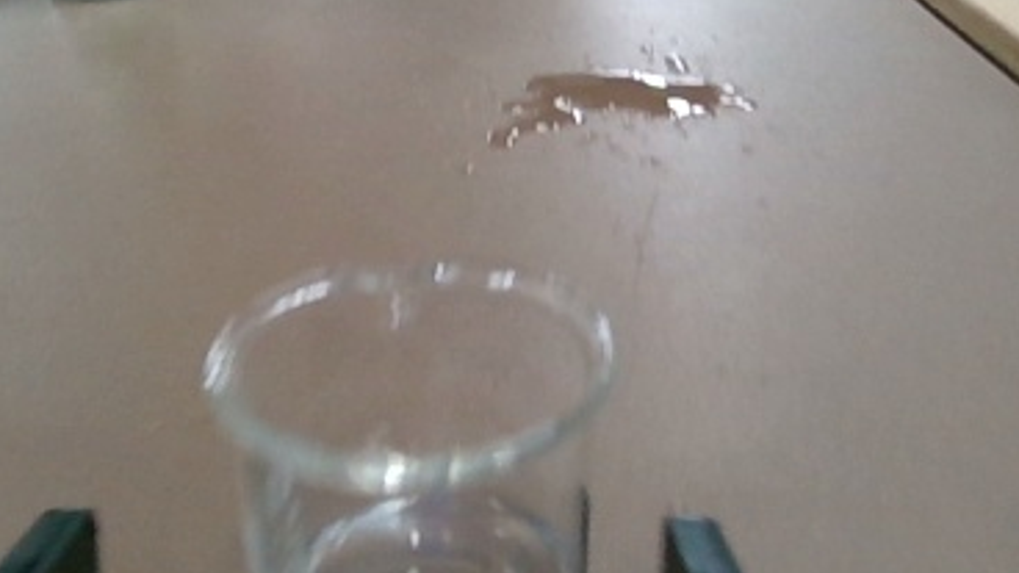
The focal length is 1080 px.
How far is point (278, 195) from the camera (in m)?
0.327
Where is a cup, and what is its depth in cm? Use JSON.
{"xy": [408, 413], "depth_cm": 21.7}
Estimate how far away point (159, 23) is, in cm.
53.5
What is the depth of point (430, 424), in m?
0.213
